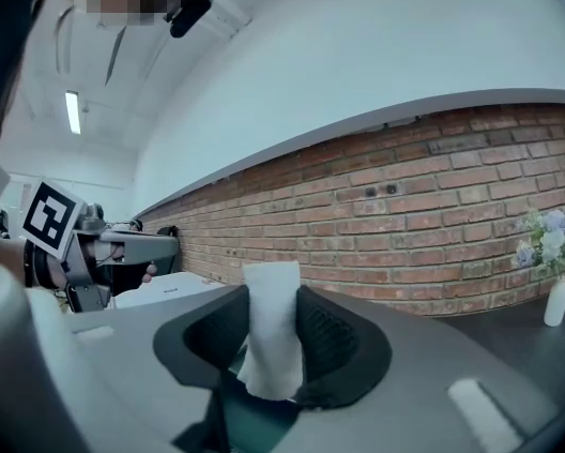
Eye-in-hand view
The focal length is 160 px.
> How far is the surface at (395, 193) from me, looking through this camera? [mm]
462 millimeters
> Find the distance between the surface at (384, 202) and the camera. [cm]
48.3 centimeters
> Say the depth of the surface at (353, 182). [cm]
53.8 centimeters
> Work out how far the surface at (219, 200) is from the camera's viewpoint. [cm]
97.6 centimeters
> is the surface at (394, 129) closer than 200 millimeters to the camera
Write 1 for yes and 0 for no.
0
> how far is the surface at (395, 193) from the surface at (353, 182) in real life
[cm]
14.7 centimeters
